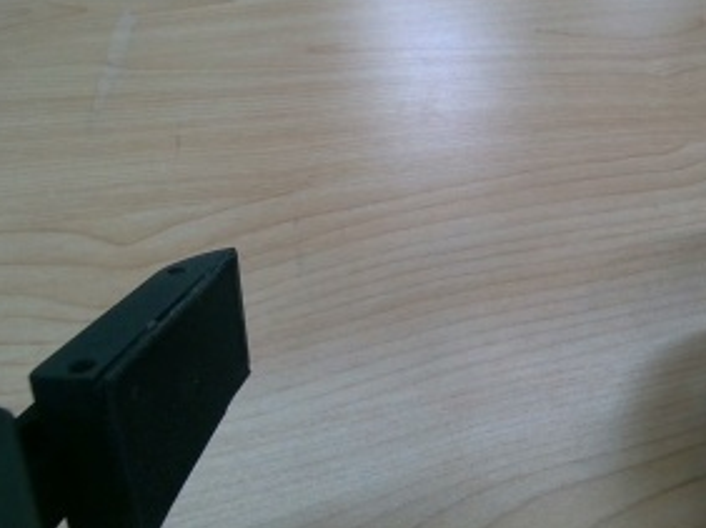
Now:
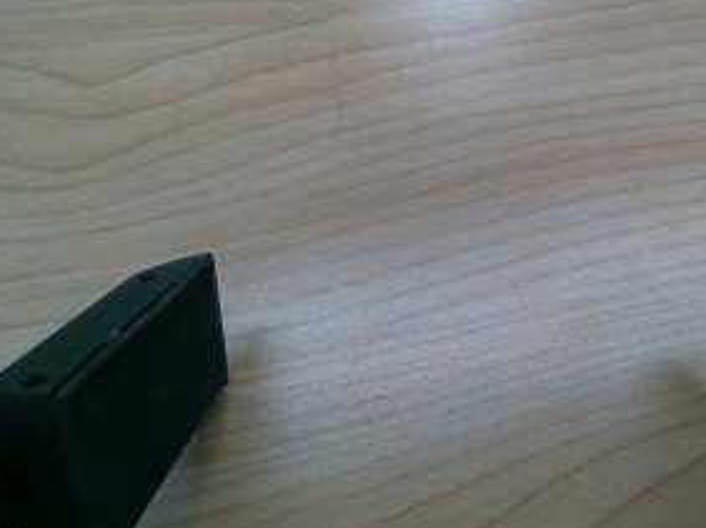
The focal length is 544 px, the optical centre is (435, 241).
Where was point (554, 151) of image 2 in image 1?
[448, 285]
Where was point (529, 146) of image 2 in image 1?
[431, 282]
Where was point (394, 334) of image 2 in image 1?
[330, 418]
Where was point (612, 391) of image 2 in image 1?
[477, 454]
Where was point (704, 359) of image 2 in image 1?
[542, 430]
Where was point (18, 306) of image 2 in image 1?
hidden
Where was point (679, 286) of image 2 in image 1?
[529, 379]
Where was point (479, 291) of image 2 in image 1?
[390, 387]
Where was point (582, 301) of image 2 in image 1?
[460, 392]
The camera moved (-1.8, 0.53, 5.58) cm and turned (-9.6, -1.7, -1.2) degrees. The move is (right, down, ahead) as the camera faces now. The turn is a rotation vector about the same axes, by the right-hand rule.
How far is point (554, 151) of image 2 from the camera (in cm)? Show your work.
Same point in image 1: (448, 285)
Lens distortion: small
With the camera's turn undone = (448, 285) rotated by (9.6, 1.7, 1.2) degrees = (464, 194)
Disparity in x = 464 - 554 = -90 px
Pixels from centre = 464 - 435 = 29 px
Depth = (focal length · move right - pixels from centre · move ahead) / disparity = (544 · (-1.8) - 29 · 5.58) / (-90) = (-979.2 - 161.82) / (-90) = -1141.02 / (-90) = 12.7 cm
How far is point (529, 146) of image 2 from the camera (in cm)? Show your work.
Same point in image 1: (431, 282)
Lens distortion: small
With the camera's turn undone = (431, 282) rotated by (9.6, 1.7, 1.2) degrees = (447, 191)
Disparity in x = 447 - 529 = -82 px
Pixels from centre = 447 - 435 = 12 px
Depth = (focal length · move right - pixels from centre · move ahead) / disparity = (544 · (-1.8) - 12 · 5.58) / (-82) = (-979.2 - 66.96) / (-82) = -1046.16 / (-82) = 12.8 cm
